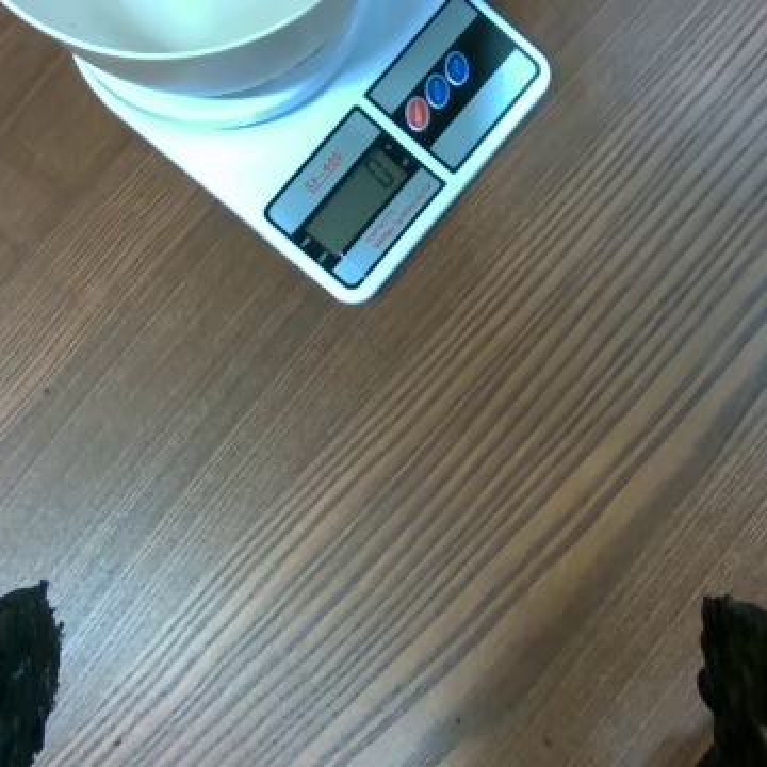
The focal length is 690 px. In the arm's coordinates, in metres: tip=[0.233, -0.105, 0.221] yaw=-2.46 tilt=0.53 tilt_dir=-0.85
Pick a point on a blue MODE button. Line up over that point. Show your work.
Blue MODE button: pixel (457, 64)
Spot straight below the gripper: (403, 489)
Error right in the image ≈ 0.023 m
Error up in the image ≈ 0.199 m
Image right, in the arm's axes = (cos(yaw), sin(yaw)) = (cos(-2.46), sin(-2.46)) = (-0.777, -0.630)
Image up, in the arm's axes = (-sin(yaw), cos(yaw)) = (0.630, -0.777)
Move = error right × image right + error up × image up = 0.023 × (-0.777, -0.630) + 0.199 × (0.630, -0.777) = (0.107, -0.169) m
Target = tip + move = (0.233, -0.105) + (0.107, -0.169) = (0.340, -0.274) m
Distance to move = √(0.107² + (-0.169)²) = 0.200 m
Already lined up (within 0.02 m)? 0.200 ≥ 0.02, so no
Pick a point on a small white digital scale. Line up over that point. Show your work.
Small white digital scale: pixel (337, 152)
Spot straight below the gripper: (403, 489)
Error right in the image ≈ -0.031 m
Error up in the image ≈ 0.155 m
Image right, in the arm's axes = (cos(yaw), sin(yaw)) = (cos(-2.46), sin(-2.46)) = (-0.777, -0.630)
Image up, in the arm's axes = (-sin(yaw), cos(yaw)) = (0.630, -0.777)
Move = error right × image right + error up × image up = -0.031 × (-0.777, -0.630) + 0.155 × (0.630, -0.777) = (0.122, -0.101) m
Target = tip + move = (0.233, -0.105) + (0.122, -0.101) = (0.355, -0.206) m
Distance to move = √(0.122² + (-0.101)²) = 0.158 m
Already lined up (within 0.02 m)? 0.158 ≥ 0.02, so no
